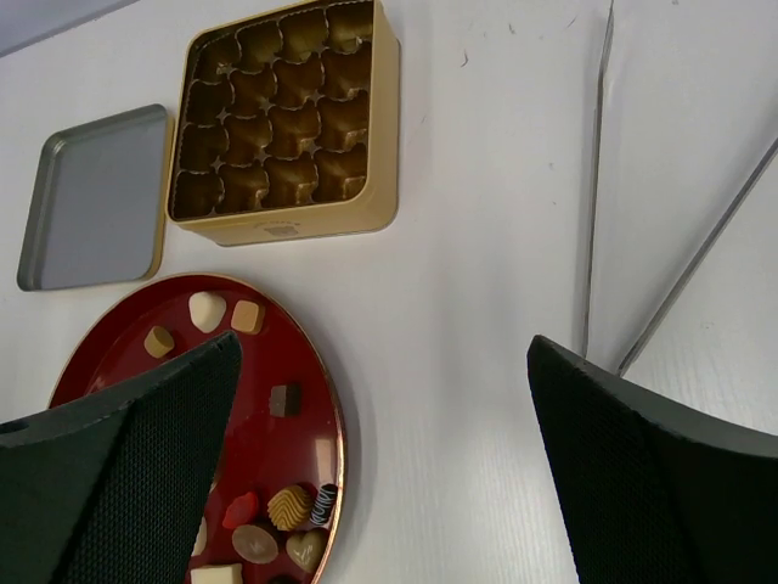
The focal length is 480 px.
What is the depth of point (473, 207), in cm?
35.3
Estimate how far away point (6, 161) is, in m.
0.567
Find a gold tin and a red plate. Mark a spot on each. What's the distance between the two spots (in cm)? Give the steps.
Gold tin: pixel (287, 127), depth ≈ 39.1 cm
Red plate: pixel (271, 453), depth ≈ 36.2 cm
Difference across the image ≈ 25.9 cm
Depth difference = 39.1 - 36.2 = 2.9 cm
Total distance = √(difference across the image² + depth difference²) = √(25.9² + 2.9²) = 26.1 cm
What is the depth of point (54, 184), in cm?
52.6
